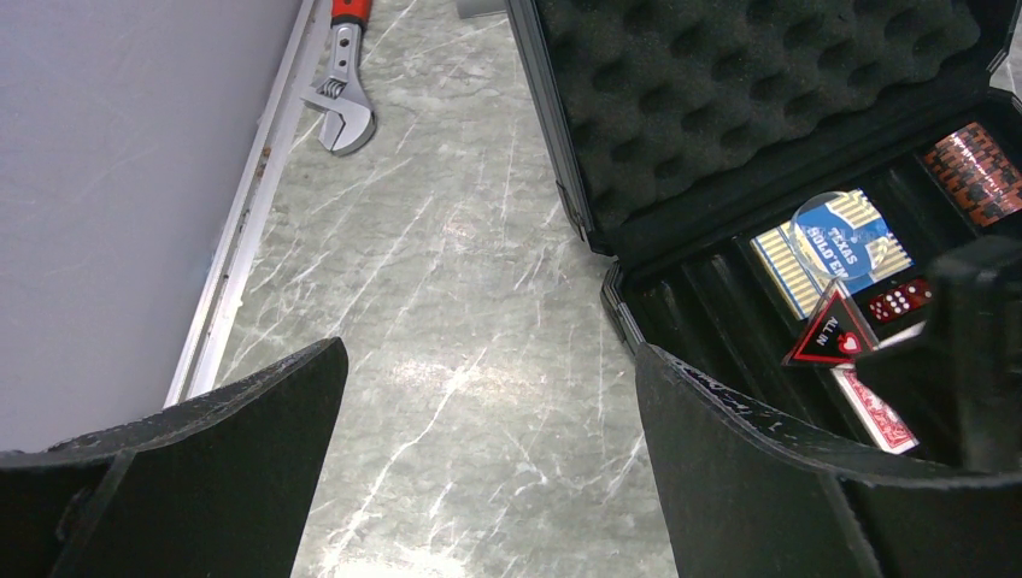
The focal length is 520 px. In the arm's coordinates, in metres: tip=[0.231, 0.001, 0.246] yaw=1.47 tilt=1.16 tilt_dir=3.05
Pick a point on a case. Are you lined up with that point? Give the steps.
Case: at (726, 107)
Where the gripper would land if lowered vertically: (511, 405)
Gap right in the image ≈ 0.137 m
Gap up in the image ≈ 0.178 m
Image right, in the arm's axes = (cos(yaw), sin(yaw)) = (cos(1.47), sin(1.47)) = (0.101, 0.995)
Image up, in the arm's axes = (-sin(yaw), cos(yaw)) = (-0.995, 0.101)
Move = gap right × image right + gap up × image up = 0.137 × (0.101, 0.995) + 0.178 × (-0.995, 0.101) = (-0.163, 0.154) m
Goal = tip + move = (0.231, 0.001) + (-0.163, 0.154) = (0.068, 0.155) m
Distance to move = √((-0.163)² + 0.154²) = 0.224 m
Lined up (within 0.02 m)? 0.224 ≥ 0.02, so no
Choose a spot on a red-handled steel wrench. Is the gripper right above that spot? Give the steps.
Red-handled steel wrench: at (335, 95)
Where the gripper would land if lowered vertically: (511, 405)
Gap right in the image ≈ -0.153 m
Gap up in the image ≈ 0.260 m
Image right, in the arm's axes = (cos(yaw), sin(yaw)) = (cos(1.47), sin(1.47)) = (0.101, 0.995)
Image up, in the arm's axes = (-sin(yaw), cos(yaw)) = (-0.995, 0.101)
Move = gap right × image right + gap up × image up = -0.153 × (0.101, 0.995) + 0.260 × (-0.995, 0.101) = (-0.274, -0.126) m
Goal = tip + move = (0.231, 0.001) + (-0.274, -0.126) = (-0.043, -0.125) m
Distance to move = √((-0.274)² + (-0.126)²) = 0.302 m
Lined up (within 0.02 m)? 0.302 ≥ 0.02, so no
